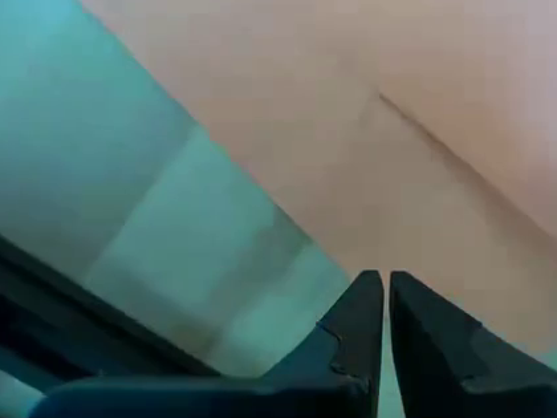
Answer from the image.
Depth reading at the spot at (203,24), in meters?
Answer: Roughly 0.122 m.
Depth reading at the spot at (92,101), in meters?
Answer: Roughly 0.132 m.
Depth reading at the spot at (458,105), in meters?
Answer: Roughly 0.125 m.
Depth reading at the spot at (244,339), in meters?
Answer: Roughly 0.150 m.
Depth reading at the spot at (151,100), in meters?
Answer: Roughly 0.130 m.
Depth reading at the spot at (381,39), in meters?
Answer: Roughly 0.121 m.
